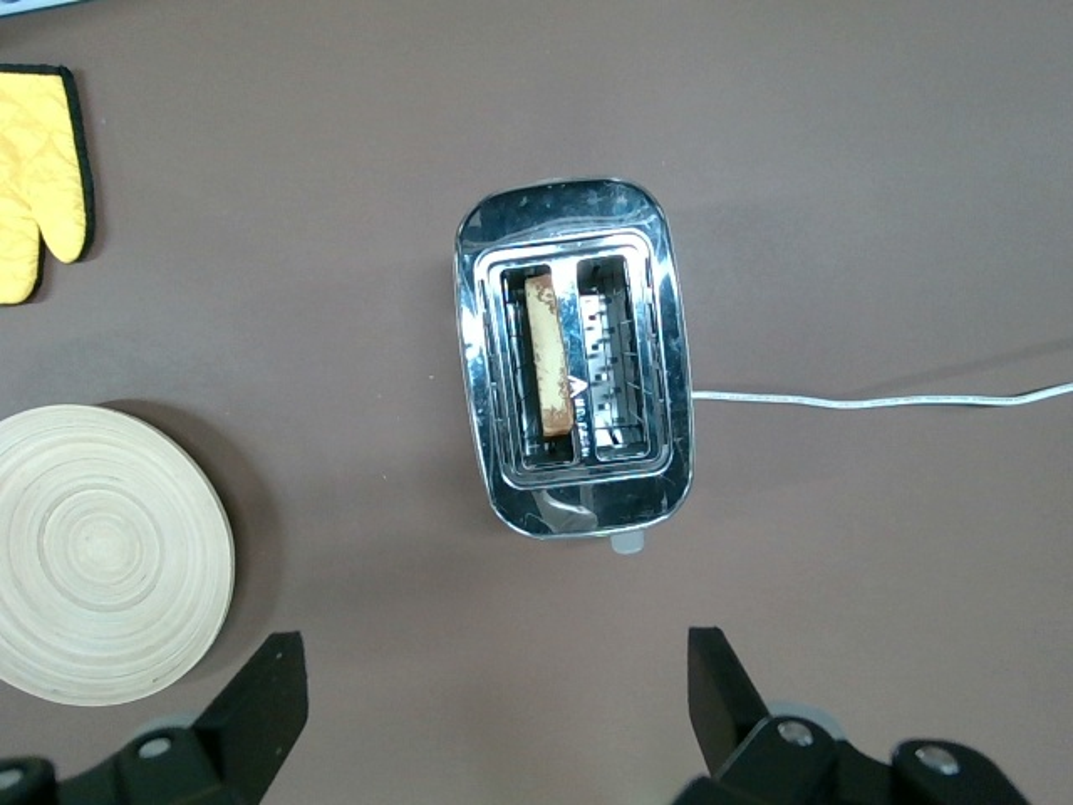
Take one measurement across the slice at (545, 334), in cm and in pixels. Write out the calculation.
True size: about 11.0 cm
Endpoints: (538, 277), (559, 434)
Size in the image = sqrt((559 - 538)^2 + (434 - 277)^2) = 158 px
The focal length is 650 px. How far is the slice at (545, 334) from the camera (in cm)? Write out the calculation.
Depth = focal length * true size / size in the image = 650 * 11.0 / 158 = 45.3 cm
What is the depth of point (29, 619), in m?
0.658
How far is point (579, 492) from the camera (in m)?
0.454
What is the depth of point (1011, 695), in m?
0.637
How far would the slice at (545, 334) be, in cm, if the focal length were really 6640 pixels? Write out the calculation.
Depth = focal length * true size / size in the image = 6640 * 11.0 / 158 = 462.3 cm
